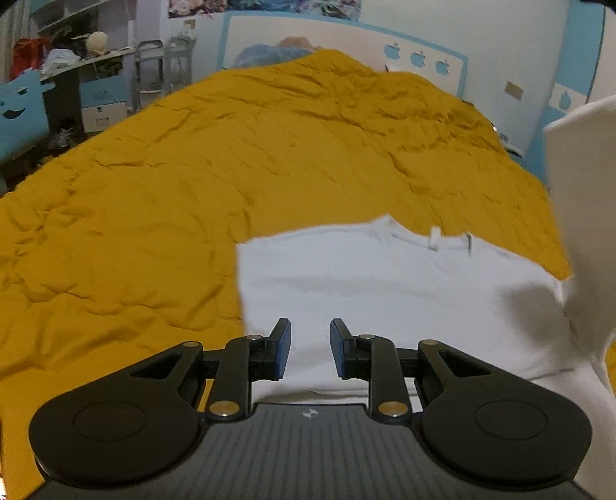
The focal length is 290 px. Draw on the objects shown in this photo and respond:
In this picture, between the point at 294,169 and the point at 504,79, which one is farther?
the point at 504,79

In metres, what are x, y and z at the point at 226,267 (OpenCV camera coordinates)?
(-0.097, 0.012, 0.324)

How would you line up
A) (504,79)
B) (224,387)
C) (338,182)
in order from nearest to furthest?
(224,387) < (338,182) < (504,79)

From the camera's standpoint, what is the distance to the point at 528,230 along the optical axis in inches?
19.65

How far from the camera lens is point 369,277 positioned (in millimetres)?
337

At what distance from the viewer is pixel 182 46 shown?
4.049 ft

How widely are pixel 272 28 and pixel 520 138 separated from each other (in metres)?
1.955

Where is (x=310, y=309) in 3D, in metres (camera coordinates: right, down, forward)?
(0.000, 0.053, 0.288)

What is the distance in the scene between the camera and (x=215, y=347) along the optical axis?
0.808 feet

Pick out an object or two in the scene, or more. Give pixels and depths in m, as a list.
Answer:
- mustard quilt (231, 173): 0.485 m
- white long-sleeved shirt (385, 285): 0.332 m

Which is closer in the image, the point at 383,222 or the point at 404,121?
the point at 383,222

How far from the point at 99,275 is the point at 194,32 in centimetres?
191.1

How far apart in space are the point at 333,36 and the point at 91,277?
1.783 m

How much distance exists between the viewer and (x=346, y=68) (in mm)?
1145

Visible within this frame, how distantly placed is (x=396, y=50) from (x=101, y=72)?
72.66 inches

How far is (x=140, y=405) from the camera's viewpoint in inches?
2.14

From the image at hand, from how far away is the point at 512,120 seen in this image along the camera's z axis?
1573 millimetres

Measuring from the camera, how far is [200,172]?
1.550ft
